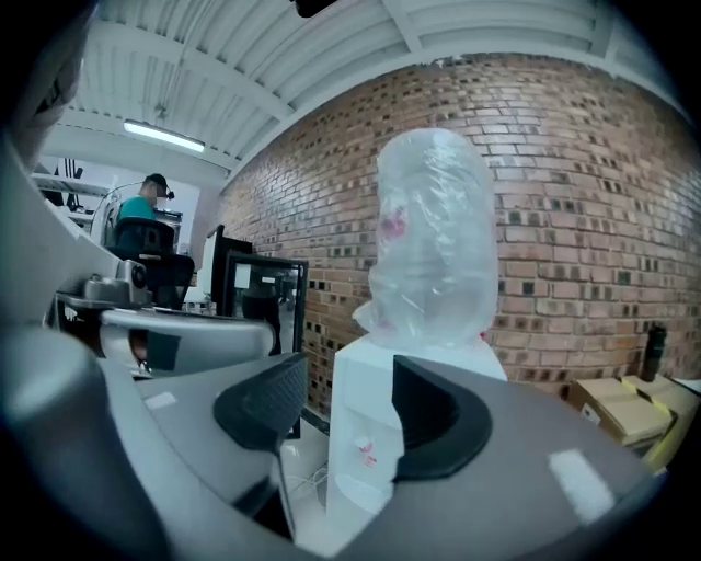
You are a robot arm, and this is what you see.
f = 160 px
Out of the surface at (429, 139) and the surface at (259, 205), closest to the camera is the surface at (429, 139).
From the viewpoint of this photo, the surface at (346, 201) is 32 inches away.
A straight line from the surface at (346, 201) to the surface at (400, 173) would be 22 inches long.
